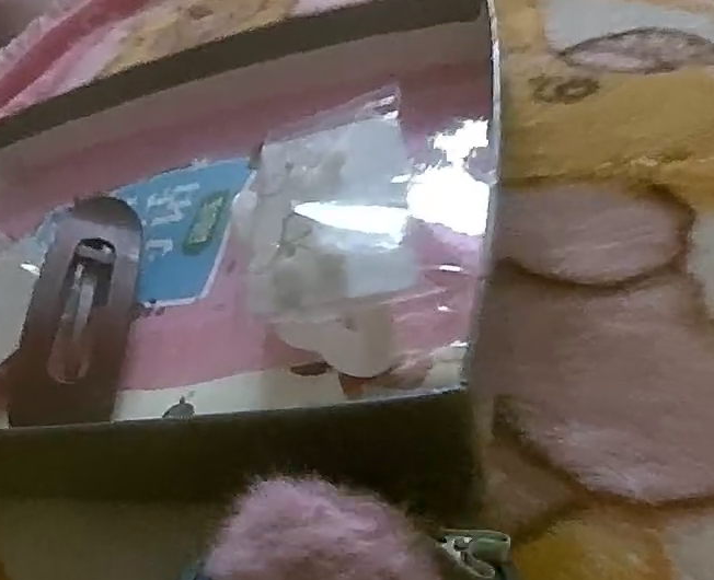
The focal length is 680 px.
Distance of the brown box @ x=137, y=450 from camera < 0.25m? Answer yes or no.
yes
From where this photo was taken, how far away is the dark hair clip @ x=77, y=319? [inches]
Depth: 7.8in.
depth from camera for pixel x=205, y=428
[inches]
Estimated at 5.1in.
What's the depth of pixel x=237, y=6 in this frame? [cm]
47.0cm, roughly.
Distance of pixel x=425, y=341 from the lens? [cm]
17.4cm.
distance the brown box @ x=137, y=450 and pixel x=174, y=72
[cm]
Somewhere around 24.3cm.
